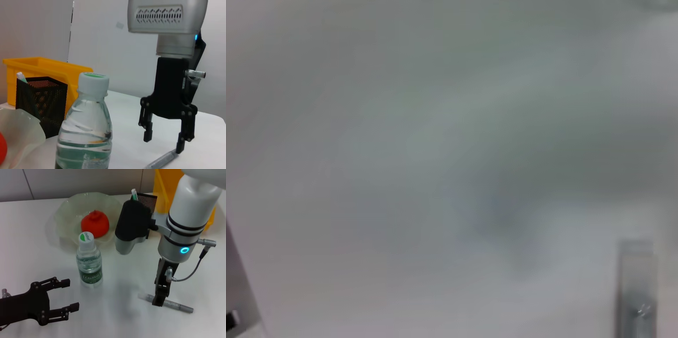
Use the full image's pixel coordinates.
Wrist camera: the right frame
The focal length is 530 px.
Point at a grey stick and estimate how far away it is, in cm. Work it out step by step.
Location: (635, 289)
Edge pixels: (617, 288), (656, 289)
Size in the image = √((656 − 617)² + (289 − 288)²) = 39 px
Physical size ≈ 1.7 cm
Distance = focal length × physical size ÷ size in the image = 530 × 1.7 ÷ 39 = 23.1 cm
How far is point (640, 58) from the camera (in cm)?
24.0
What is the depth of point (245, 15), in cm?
25.5
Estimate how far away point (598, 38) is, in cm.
24.2
